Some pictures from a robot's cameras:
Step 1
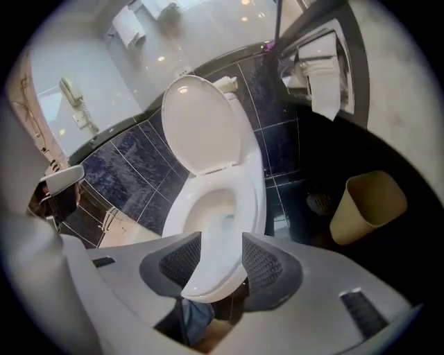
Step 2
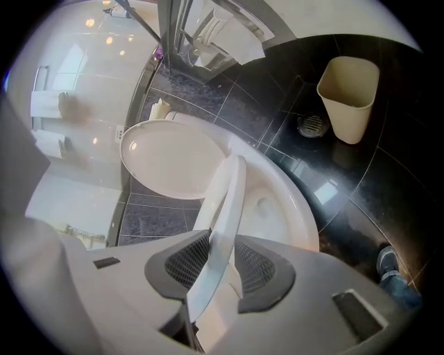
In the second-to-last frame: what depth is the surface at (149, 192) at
Roughly 22.4 in

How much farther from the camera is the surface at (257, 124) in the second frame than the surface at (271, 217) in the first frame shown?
3.7 in

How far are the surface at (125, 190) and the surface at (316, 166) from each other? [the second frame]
Roughly 47.8 in

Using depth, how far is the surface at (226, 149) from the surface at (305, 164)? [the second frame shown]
Roughly 17.9 in

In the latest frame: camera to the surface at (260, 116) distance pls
Roughly 26.2 in

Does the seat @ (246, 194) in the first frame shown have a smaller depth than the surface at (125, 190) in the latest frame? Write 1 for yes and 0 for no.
1

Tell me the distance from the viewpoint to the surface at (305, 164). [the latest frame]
Roughly 19.9 in

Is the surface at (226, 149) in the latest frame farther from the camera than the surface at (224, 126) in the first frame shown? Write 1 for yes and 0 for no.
1

